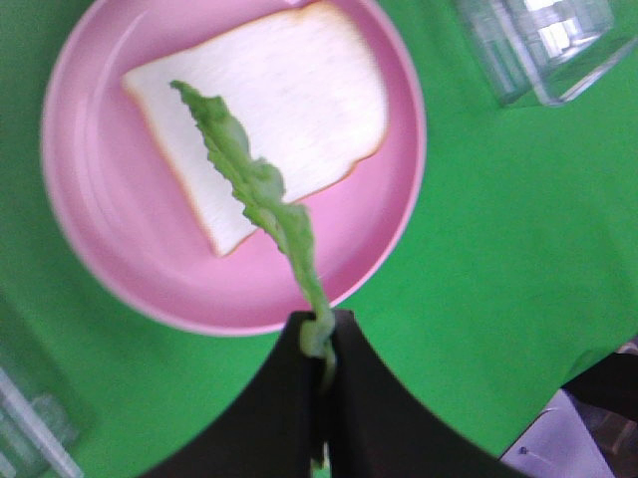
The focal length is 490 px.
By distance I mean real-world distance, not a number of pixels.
**how far apart point (432, 118) and point (246, 118)**
140 mm

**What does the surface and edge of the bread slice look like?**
The slice has a plain white face with a thin brown crust along part of its edge.

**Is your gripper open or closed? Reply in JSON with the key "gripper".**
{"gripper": "closed"}

**Give the 3D distance separating the bread at (290, 100) and point (32, 237).**
157 mm

**How far off is the bread at (290, 100) from whoever took this picture?**
276 mm

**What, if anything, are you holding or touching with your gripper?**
A wavy green lettuce-like strip

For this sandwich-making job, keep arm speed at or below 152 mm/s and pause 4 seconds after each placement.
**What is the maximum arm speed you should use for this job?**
152 mm/s

